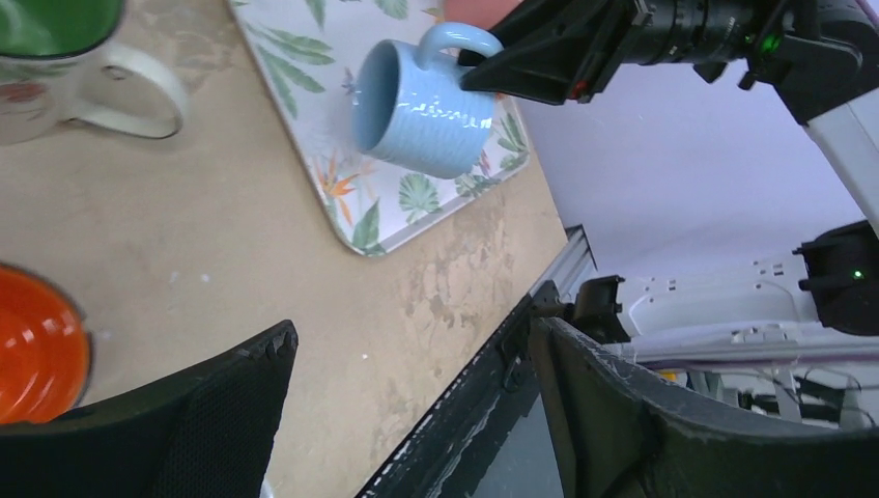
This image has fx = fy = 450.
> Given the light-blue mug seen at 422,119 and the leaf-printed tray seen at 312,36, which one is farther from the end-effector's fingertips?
leaf-printed tray
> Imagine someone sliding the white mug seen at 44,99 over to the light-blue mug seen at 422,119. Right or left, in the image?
right
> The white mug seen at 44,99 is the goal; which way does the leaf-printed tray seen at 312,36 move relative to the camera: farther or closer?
closer
